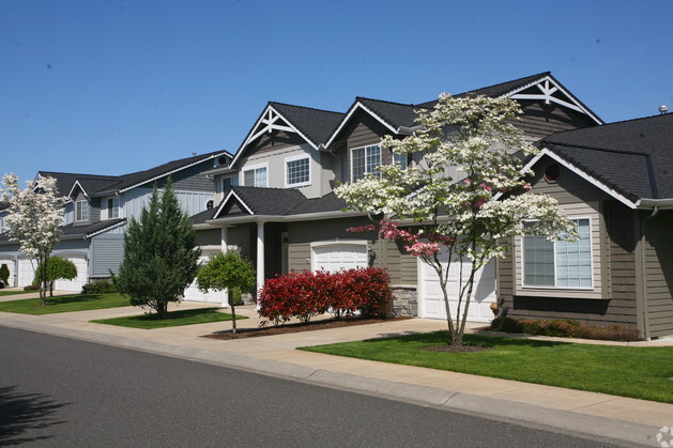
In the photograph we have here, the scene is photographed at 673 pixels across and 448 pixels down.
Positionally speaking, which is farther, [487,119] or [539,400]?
[487,119]

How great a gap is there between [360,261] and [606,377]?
1328 cm

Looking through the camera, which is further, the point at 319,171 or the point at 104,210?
the point at 104,210

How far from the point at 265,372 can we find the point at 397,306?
9.72 metres

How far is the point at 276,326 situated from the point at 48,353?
21.5 ft

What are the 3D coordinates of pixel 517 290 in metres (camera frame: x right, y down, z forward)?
(4.54, 1.66, 17.41)

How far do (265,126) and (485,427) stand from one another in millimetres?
22780

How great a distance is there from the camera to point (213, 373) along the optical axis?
12763 millimetres

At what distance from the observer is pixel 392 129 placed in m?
23.3

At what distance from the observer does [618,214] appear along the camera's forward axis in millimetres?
15727

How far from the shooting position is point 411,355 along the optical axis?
13809 millimetres

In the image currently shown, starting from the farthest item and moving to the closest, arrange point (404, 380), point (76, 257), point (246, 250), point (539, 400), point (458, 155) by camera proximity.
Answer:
point (76, 257), point (246, 250), point (458, 155), point (404, 380), point (539, 400)

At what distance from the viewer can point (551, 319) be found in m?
16.8

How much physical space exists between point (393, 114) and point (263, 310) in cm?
889

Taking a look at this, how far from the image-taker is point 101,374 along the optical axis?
12565 mm

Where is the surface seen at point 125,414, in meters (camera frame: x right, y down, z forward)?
(-2.75, 2.49, 9.08)

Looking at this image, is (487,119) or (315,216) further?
(315,216)

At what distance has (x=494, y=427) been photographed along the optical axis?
839 centimetres

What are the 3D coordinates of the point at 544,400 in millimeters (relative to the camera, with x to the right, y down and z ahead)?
(2830, 2407, 9462)

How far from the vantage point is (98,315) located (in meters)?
26.5

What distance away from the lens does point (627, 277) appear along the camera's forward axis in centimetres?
1549

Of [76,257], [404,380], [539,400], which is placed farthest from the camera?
[76,257]

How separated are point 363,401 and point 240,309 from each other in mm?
17294
